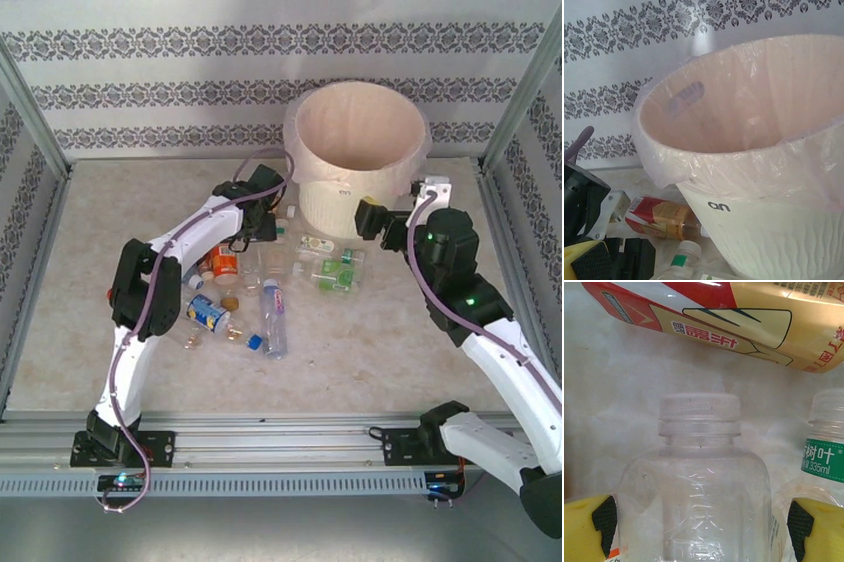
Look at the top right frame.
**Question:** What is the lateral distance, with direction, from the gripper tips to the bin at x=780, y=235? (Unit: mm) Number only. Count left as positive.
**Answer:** -43

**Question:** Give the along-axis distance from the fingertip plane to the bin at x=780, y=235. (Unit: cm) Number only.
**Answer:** 13.0

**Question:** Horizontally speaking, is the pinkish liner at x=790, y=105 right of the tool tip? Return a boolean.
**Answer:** True

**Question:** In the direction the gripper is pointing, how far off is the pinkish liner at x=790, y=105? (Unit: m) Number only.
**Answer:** 0.326

